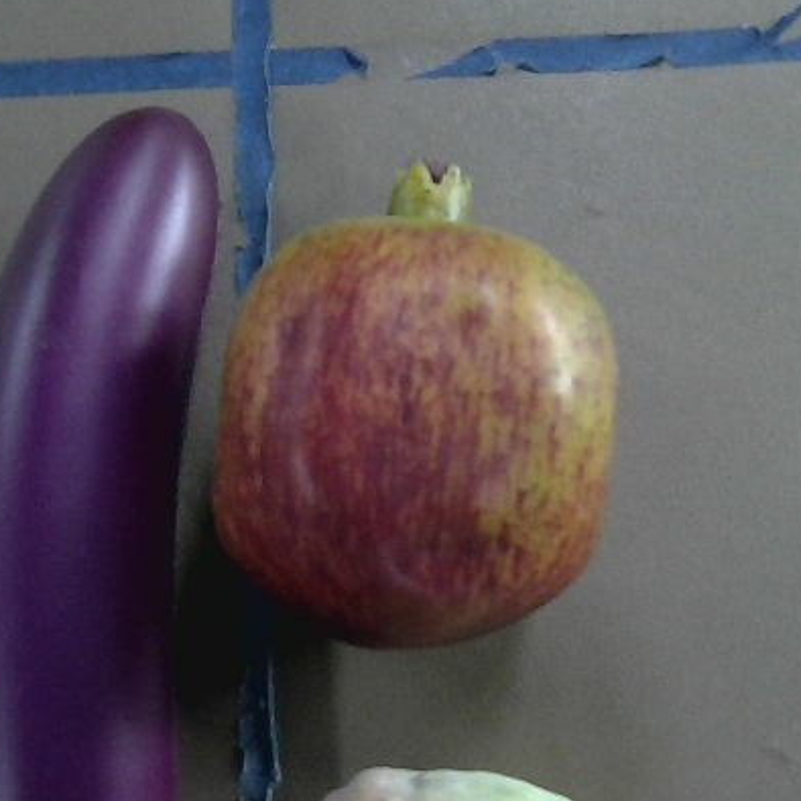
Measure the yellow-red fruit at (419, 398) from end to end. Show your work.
Real span: about 6.8 cm
Endpoints: (396, 645), (436, 220)
Span in pixels = sqrt((436 - 396)^2 + (645 - 220)^2) = 427 px
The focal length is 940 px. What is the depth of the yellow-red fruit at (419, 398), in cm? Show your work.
Depth = focal length * real span / span in pixels = 940 * 6.8 / 427 = 15.0 cm
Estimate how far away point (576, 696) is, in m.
0.199
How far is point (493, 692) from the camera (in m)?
0.199
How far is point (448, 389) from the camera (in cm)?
13.8
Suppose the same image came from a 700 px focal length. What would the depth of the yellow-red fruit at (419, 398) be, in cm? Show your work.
Depth = focal length * real span / span in pixels = 700 * 6.8 / 427 = 11.1 cm
